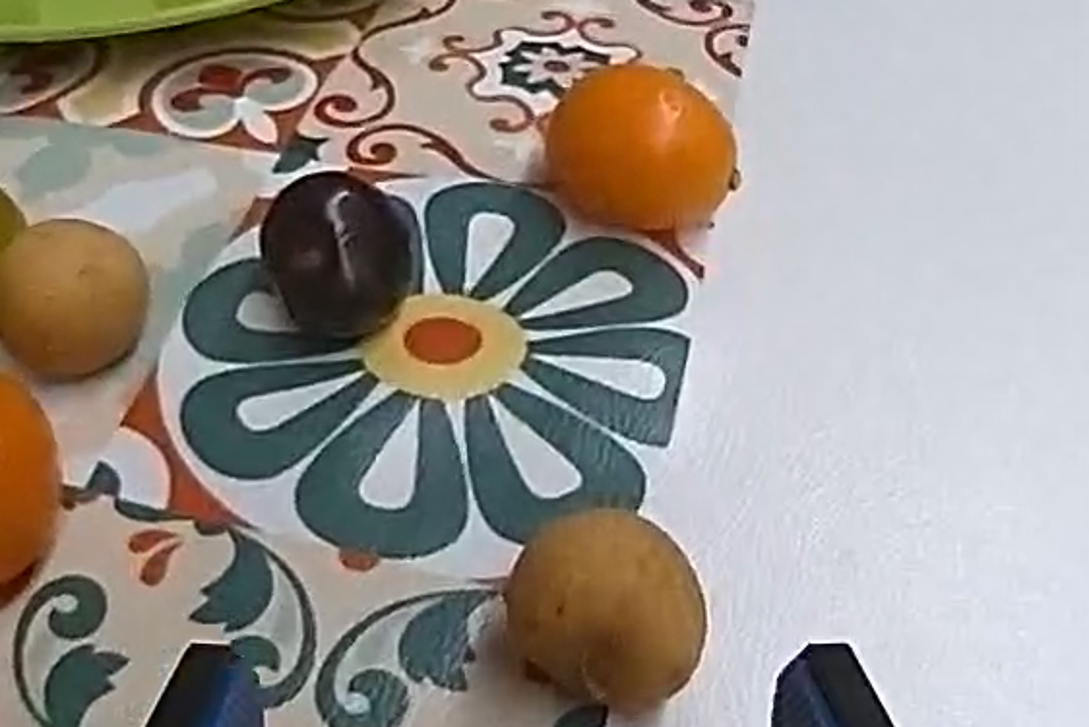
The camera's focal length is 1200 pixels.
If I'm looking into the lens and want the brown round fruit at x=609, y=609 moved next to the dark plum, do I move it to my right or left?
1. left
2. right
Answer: 2
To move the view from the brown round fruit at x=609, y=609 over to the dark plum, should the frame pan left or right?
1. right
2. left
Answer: 2
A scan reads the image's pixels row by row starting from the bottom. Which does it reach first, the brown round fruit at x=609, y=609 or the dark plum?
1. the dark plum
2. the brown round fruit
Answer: 2
